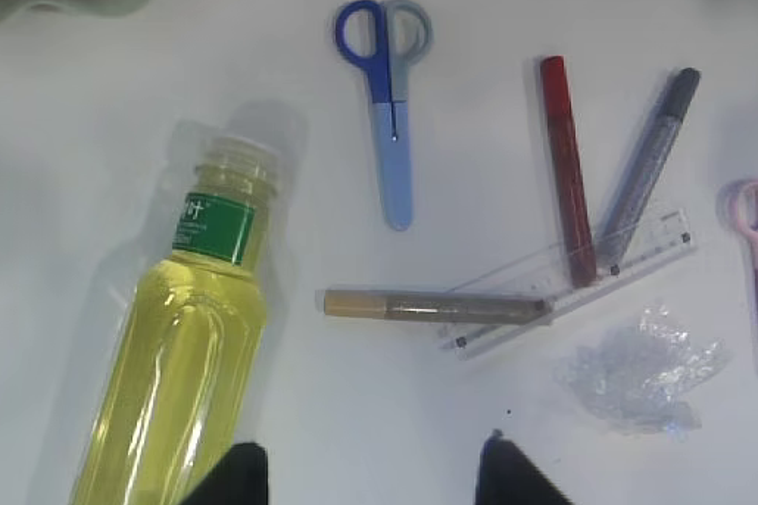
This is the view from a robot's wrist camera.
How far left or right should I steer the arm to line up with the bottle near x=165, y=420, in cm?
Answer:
8.7 to the left
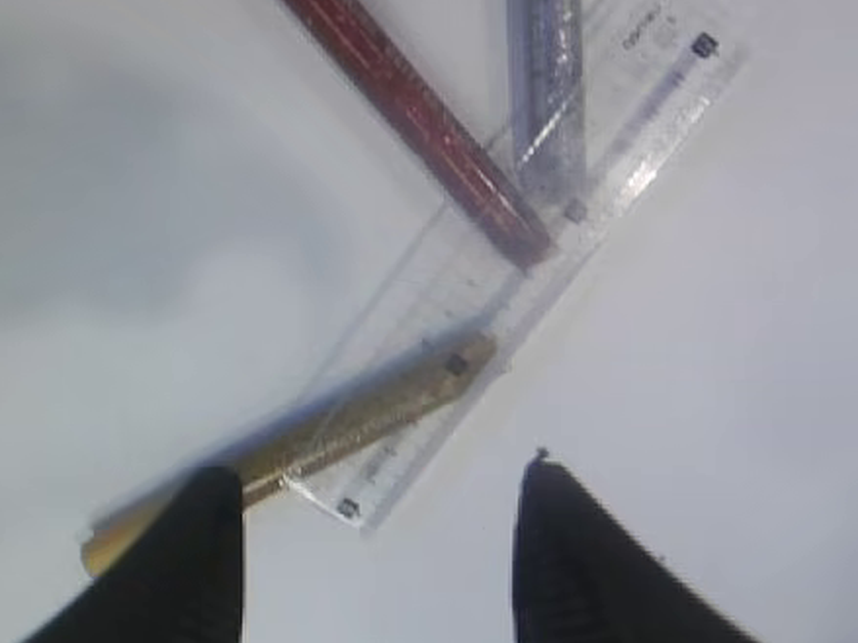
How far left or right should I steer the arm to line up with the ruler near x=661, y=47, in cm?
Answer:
7.1 to the right
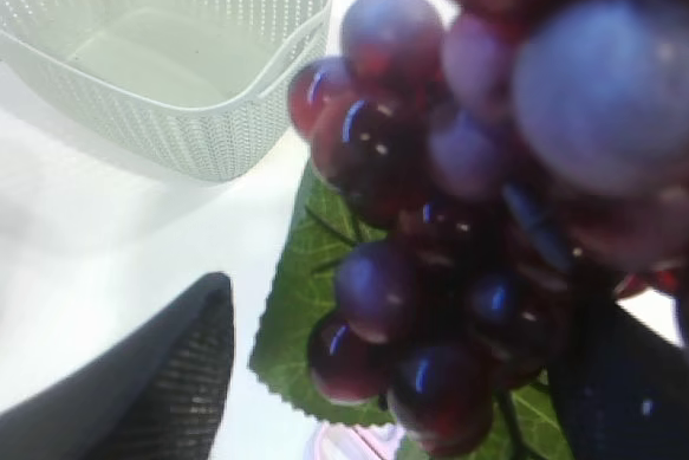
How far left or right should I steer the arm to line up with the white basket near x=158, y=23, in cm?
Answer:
18.1 to the left
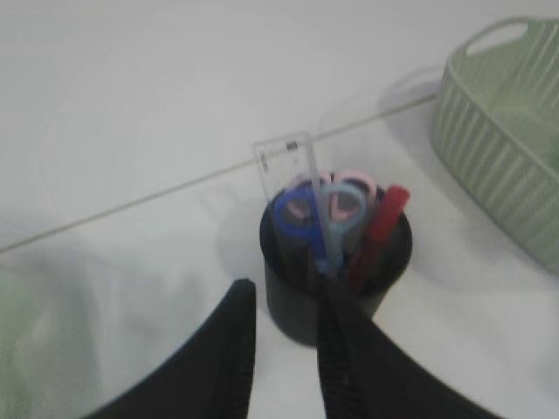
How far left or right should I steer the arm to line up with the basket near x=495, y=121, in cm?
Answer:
14.4 to the right
